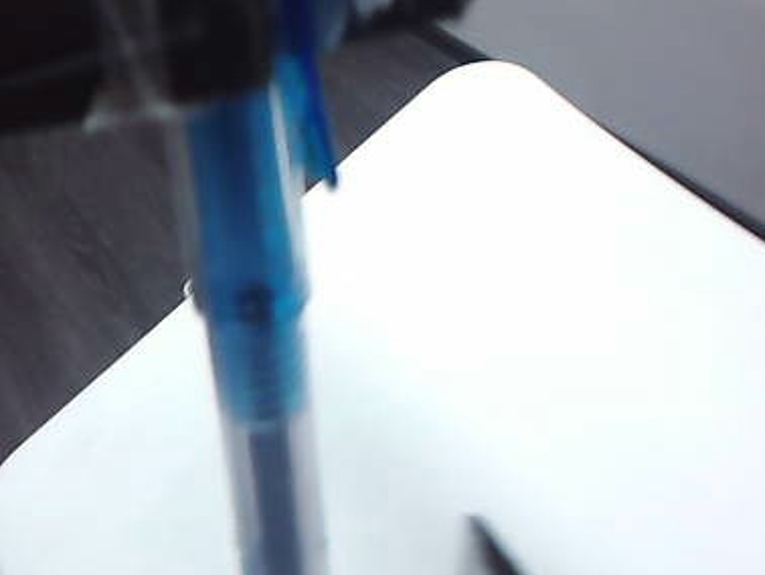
Does dragging the pen located at column 260, row 381 leftward take it away from the middle of the image?
A) no
B) yes

B

To slide the pen located at column 260, row 381 toward the centre of the photo, which side of it should I push, left or right?
A) right
B) left

B

